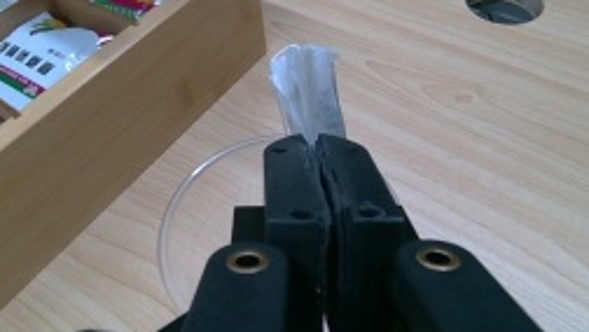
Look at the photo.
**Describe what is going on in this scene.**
A black two-jaw gripper is holding a shiny, pale silvery packet over a light wood-grain table. A clear round container sits beneath it, and a wooden box holding colorful packets is at the left. Part of a round opening in the tabletop shows at the top right.

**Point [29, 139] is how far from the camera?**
0.202 m.

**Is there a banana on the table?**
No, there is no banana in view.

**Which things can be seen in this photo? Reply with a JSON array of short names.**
["black gripper", "silvery packet", "clear round container", "wooden box", "colorful packets", "wood-grain tabletop", "round hole in the tabletop"]

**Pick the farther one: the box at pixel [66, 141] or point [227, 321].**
The box at pixel [66, 141].

